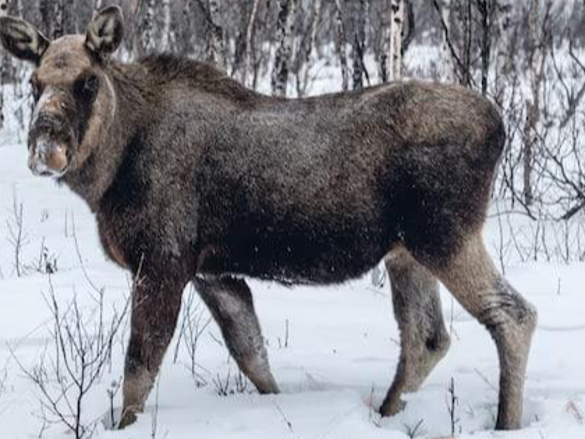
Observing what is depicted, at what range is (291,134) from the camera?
4.65 m

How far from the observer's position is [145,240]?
452cm

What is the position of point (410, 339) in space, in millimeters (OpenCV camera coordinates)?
(564, 575, 5014)

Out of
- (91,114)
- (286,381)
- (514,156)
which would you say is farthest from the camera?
(514,156)

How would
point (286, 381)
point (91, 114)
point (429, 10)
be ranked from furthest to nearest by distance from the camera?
point (429, 10)
point (286, 381)
point (91, 114)

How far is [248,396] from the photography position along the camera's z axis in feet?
16.4

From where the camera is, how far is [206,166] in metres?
4.64

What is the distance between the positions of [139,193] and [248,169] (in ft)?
1.62

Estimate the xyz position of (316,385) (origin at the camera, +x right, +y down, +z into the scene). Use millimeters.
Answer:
(123, 840, 5271)

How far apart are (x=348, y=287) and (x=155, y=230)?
3.05 meters

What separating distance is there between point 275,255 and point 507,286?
40.2 inches

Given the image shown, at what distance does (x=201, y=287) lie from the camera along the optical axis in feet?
16.4

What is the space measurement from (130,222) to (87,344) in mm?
756

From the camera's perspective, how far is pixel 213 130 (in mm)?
4717

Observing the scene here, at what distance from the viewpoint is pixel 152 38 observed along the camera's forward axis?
17932mm

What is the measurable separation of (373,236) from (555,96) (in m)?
15.1

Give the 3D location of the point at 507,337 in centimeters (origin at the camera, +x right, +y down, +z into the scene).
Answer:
(93, 51, 452)

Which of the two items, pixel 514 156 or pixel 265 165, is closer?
pixel 265 165

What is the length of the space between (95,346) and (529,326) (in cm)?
233

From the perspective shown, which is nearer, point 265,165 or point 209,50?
point 265,165

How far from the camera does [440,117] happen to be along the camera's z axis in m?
4.48

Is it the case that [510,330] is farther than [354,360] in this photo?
No

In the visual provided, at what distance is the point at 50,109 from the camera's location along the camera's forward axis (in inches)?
166
